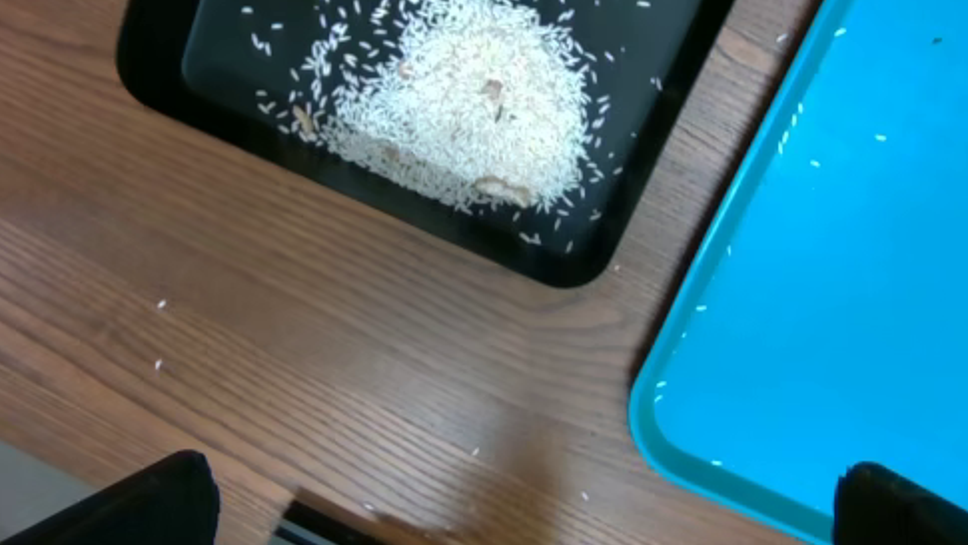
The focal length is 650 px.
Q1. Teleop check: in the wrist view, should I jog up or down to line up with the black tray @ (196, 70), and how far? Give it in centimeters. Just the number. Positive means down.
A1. -1.0

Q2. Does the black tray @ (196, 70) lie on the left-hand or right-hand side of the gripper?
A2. left

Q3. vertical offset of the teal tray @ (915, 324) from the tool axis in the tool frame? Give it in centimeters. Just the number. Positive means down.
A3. 11.5

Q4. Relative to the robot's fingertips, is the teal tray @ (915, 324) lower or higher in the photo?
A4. Higher

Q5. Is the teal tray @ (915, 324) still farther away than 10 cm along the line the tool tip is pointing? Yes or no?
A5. Yes

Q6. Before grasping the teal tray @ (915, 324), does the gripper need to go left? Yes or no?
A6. No

